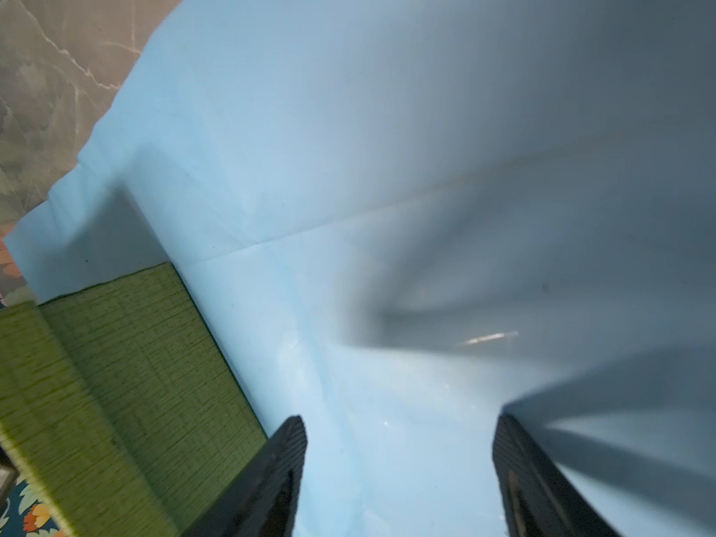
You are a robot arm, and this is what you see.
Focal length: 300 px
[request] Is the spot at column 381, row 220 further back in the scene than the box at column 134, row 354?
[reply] No
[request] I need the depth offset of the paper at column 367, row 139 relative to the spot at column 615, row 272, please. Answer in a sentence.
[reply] The depth gap between the spot at column 615, row 272 and the farther paper at column 367, row 139 is 2.3 cm.
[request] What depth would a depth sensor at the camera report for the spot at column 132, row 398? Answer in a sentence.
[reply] The distance from the camera to the spot at column 132, row 398 is 14.8 cm.
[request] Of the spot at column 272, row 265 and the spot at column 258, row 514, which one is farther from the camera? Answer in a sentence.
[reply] Of the spot at column 258, row 514 and the spot at column 272, row 265, the more distant from the viewpoint is the spot at column 272, row 265.
